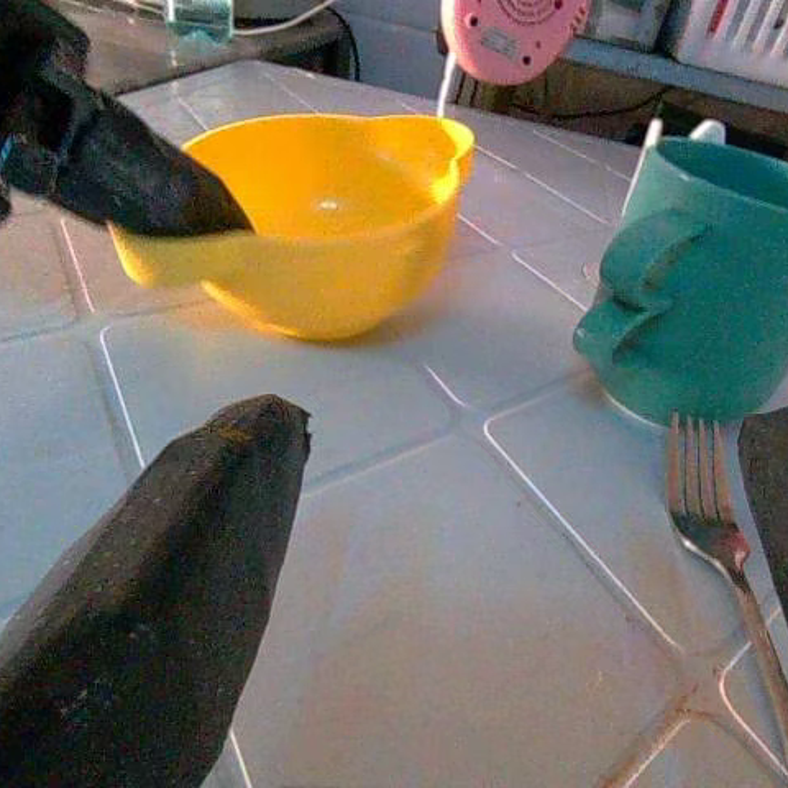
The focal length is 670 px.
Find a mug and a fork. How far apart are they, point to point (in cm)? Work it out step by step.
Mug: at (724, 271), depth: about 20.7 cm
Fork: at (718, 509), depth: about 21.5 cm
Difference in the image plane: about 7.6 cm
Depth difference = 21.5 - 20.7 = 0.8 cm
Total distance = sqrt(difference in the image plane^2 + depth difference^2) = sqrt(7.6^2 + 0.8^2) = 7.6 cm
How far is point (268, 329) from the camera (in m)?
0.26
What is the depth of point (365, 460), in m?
0.21
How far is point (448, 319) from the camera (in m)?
0.29
